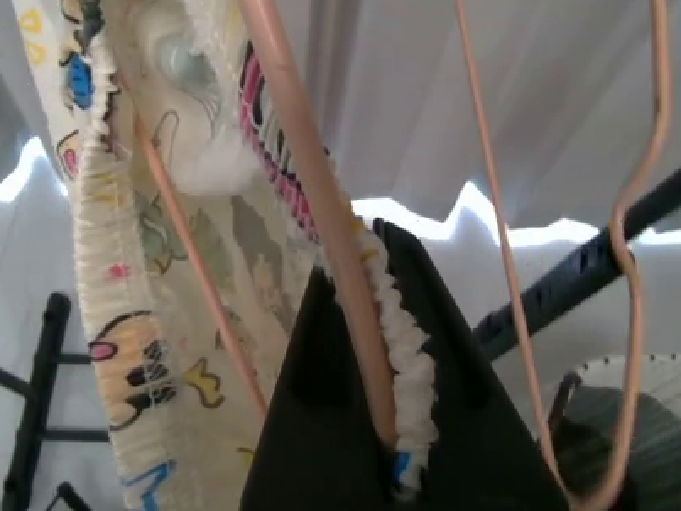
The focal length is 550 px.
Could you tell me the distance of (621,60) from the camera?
805 millimetres

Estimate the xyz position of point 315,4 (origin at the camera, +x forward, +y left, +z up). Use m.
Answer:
(0.731, 0.037, 0.339)

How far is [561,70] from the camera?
2.725 feet

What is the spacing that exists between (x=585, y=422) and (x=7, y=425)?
1020 millimetres

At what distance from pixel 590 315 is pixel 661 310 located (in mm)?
184

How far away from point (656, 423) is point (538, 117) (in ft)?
1.74

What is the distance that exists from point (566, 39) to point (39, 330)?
102.5cm

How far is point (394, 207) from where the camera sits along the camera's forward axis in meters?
1.20

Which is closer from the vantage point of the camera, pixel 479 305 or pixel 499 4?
pixel 499 4

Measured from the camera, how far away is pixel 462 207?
1232 millimetres

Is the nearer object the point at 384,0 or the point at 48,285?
the point at 384,0

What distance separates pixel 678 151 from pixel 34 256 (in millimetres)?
1239

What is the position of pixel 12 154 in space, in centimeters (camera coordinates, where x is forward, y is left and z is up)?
(106.7, 66.4, 20.3)

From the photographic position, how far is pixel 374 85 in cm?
87.3

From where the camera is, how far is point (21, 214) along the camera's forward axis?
42.38 inches

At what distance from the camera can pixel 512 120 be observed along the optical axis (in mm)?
938

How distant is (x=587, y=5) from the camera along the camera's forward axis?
0.72 meters

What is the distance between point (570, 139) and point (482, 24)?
1.082 ft

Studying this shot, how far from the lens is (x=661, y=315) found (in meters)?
1.26

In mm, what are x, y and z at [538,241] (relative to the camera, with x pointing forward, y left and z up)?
(1247, -439, 34)

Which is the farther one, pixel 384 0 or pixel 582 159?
pixel 582 159
